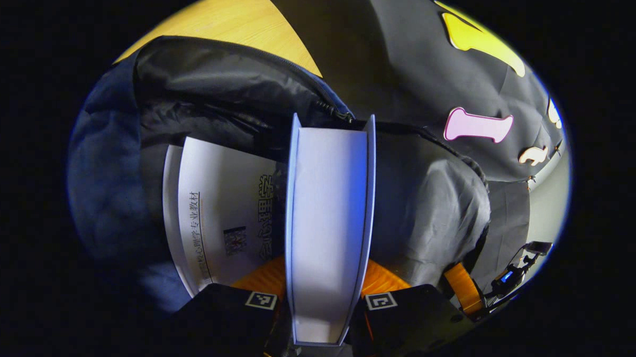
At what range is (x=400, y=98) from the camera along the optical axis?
382 mm

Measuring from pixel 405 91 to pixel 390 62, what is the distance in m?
0.10

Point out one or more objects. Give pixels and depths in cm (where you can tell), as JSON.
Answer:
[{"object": "white-covered book", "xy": [222, 211]}, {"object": "navy schoolbag", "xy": [106, 180]}, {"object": "blue-covered book", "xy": [327, 227], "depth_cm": 8.8}]

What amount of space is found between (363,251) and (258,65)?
6.11 inches

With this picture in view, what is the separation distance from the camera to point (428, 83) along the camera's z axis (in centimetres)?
28.4

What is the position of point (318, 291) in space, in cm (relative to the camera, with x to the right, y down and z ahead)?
(0.0, 8.0, 8.3)

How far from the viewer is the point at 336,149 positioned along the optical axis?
9.1 cm

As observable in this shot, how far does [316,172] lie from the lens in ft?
0.30

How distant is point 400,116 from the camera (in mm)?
456

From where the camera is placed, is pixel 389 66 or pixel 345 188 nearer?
pixel 345 188

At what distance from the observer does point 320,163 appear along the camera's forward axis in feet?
0.30

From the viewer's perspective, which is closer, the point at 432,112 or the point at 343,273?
the point at 343,273

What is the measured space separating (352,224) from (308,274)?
44 millimetres

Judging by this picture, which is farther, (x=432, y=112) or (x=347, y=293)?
(x=432, y=112)

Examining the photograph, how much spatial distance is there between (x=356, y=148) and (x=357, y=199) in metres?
0.03

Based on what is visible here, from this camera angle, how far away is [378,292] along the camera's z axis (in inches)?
2.88

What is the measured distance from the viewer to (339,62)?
32.0 cm

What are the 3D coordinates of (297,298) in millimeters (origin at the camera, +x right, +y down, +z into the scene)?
(-14, 88, 82)
